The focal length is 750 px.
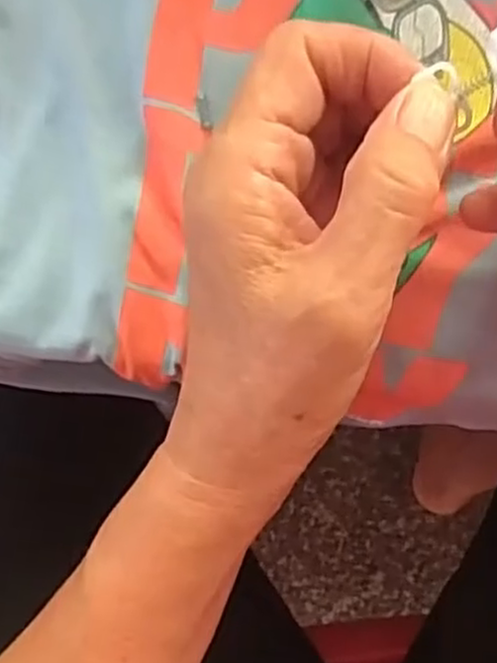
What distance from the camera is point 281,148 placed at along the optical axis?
0.200 meters

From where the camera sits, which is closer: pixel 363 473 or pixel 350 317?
pixel 350 317

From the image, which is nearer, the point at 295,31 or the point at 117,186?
the point at 295,31

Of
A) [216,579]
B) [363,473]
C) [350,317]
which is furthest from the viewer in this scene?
[363,473]

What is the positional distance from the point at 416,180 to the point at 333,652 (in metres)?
0.438

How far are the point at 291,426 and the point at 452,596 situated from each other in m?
0.290

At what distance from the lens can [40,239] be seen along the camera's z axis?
0.273m

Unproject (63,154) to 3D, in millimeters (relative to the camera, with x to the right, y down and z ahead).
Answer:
(-62, -59, 274)

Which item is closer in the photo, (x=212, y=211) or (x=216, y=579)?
(x=212, y=211)

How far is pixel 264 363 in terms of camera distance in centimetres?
19.5

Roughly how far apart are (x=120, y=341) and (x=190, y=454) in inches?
2.53

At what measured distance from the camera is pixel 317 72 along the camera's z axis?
0.203m

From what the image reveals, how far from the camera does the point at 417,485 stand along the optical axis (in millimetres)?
730

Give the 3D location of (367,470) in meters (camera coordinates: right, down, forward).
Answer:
(0.130, 0.151, 0.784)

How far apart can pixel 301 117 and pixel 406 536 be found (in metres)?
0.654

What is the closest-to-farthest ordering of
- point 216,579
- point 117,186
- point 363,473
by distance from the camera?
point 216,579 → point 117,186 → point 363,473

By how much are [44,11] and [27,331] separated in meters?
0.109

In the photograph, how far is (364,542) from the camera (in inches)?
30.54

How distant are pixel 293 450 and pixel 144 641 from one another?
8.1cm

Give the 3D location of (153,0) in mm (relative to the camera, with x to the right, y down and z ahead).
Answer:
(-30, -110, 274)

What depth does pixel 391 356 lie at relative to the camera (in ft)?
0.855

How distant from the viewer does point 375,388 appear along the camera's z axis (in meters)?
0.261

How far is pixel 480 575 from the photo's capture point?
419mm
